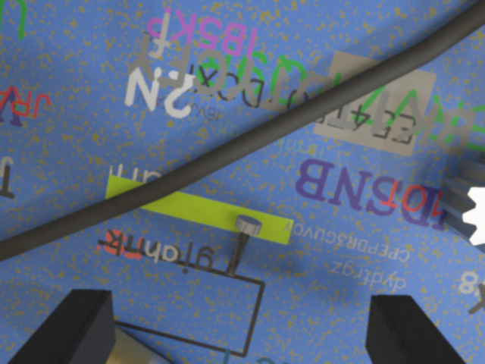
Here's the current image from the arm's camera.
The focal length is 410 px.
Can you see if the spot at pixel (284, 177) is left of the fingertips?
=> nope
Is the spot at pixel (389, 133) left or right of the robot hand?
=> right
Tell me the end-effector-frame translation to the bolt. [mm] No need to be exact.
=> right 1, up 19 and forward 13
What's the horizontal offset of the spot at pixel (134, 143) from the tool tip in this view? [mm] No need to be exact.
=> left 30
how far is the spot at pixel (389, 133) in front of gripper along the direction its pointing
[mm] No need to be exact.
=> 20
